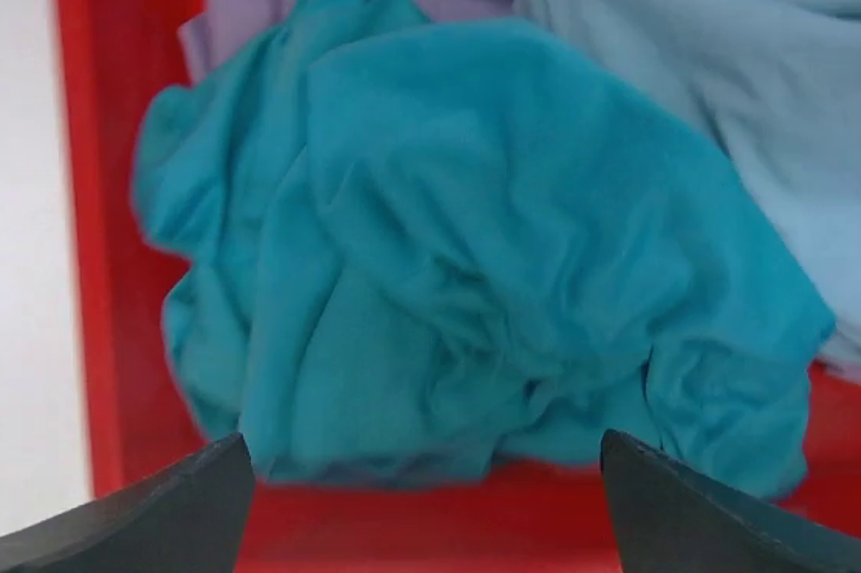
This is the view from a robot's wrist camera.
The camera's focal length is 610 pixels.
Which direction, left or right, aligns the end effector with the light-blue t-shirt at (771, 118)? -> right
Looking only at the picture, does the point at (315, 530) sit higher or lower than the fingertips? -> lower
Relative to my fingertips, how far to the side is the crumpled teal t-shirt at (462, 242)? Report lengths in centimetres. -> 1.2 cm to the right
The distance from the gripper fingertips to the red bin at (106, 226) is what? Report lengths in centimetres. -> roughly 16.8 cm
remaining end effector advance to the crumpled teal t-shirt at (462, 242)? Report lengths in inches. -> roughly 3.8 in
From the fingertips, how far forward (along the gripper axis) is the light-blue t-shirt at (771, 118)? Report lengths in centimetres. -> roughly 10.1 cm
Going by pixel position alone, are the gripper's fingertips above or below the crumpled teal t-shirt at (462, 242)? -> below
